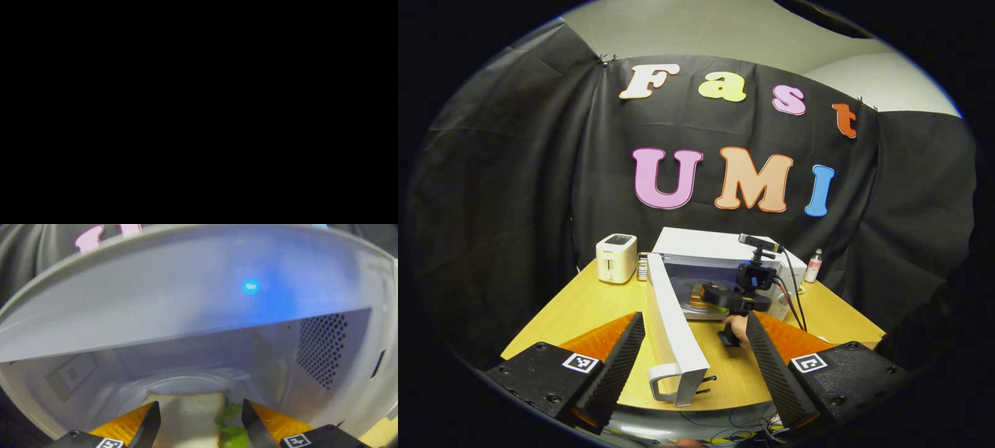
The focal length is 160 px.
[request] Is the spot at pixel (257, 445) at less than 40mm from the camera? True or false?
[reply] false
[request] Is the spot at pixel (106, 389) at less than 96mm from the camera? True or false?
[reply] false
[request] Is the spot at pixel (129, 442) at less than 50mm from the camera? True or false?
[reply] false
